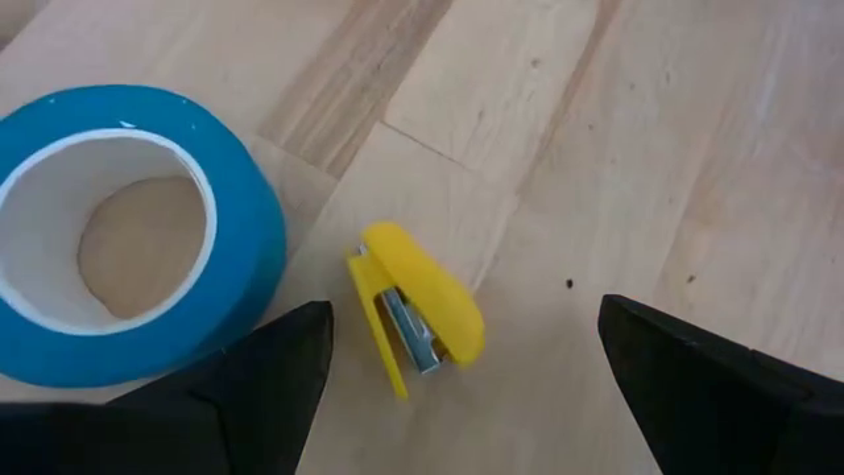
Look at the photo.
Is a right pan the correct fix for the blue tape being off-centre? -> no
Someone directly in front of the camera, looking back at it, wants to face the blue tape. Should they turn right or left? -> right
